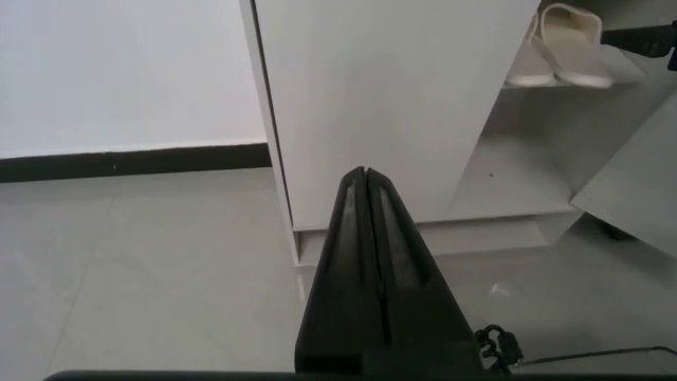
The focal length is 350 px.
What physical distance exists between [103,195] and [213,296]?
33.0 cm

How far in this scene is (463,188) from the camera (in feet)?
1.82

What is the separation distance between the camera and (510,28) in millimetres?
300

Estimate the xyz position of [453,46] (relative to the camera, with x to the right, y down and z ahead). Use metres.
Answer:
(0.105, -0.132, 0.308)

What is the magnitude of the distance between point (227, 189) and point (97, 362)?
0.35 m

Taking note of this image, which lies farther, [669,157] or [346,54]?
[669,157]

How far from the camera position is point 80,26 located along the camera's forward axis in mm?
508

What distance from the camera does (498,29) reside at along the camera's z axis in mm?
300

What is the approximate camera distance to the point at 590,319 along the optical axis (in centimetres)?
58.1

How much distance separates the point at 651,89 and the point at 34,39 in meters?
0.84

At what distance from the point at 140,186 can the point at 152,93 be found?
21.2cm

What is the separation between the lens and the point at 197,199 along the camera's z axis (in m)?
0.69

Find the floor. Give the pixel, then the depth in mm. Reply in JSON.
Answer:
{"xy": [126, 264], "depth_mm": 621}

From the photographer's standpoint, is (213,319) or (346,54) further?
(213,319)

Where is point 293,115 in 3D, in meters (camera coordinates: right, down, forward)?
(-0.042, -0.079, 0.348)

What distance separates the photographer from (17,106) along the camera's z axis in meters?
0.59

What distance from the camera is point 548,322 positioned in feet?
1.89

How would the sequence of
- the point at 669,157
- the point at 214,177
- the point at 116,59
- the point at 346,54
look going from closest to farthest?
1. the point at 346,54
2. the point at 669,157
3. the point at 116,59
4. the point at 214,177
